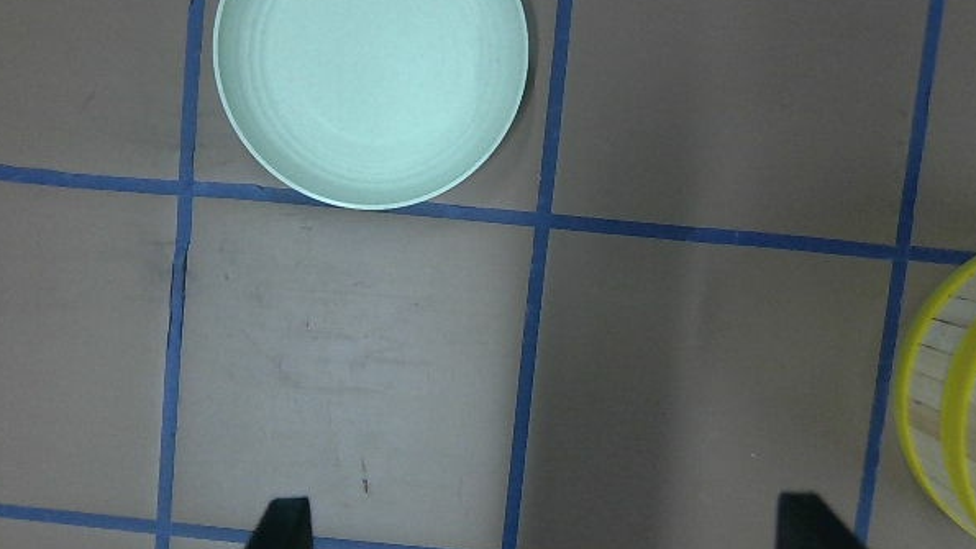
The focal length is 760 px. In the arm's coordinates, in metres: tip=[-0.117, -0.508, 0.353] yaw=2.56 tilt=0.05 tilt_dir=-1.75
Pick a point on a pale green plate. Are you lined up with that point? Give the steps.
Pale green plate: at (371, 25)
Where the gripper would land: (508, 292)
Error right in the picture ≈ -0.089 m
Error up in the picture ≈ 0.179 m
Picture right, in the arm's axes = (cos(yaw), sin(yaw)) = (cos(2.56), sin(2.56)) = (-0.836, 0.549)
Picture up, in the arm's axes = (-sin(yaw), cos(yaw)) = (-0.549, -0.836)
Move = error right × picture right + error up × picture up = -0.089 × (-0.836, 0.549) + 0.179 × (-0.549, -0.836) = (-0.024, -0.199) m
Goal = tip + move = (-0.117, -0.508) + (-0.024, -0.199) = (-0.141, -0.707) m
Distance to move = √((-0.024)² + (-0.199)²) = 0.200 m
Lined up (within 0.02 m)? 0.200 ≥ 0.02, so no
